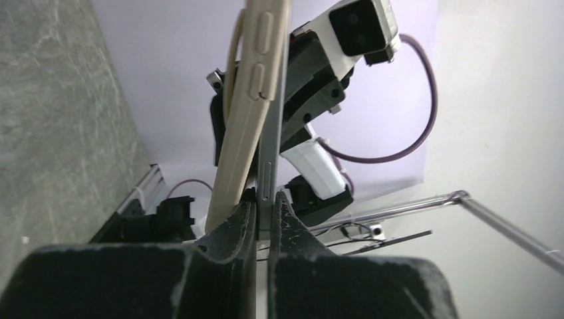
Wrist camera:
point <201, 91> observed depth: 751 mm
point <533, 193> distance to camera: 1165 mm
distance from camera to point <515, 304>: 1459 mm
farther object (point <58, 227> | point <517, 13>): Point <517, 13>
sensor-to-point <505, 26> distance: 877 mm
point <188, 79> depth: 735 mm
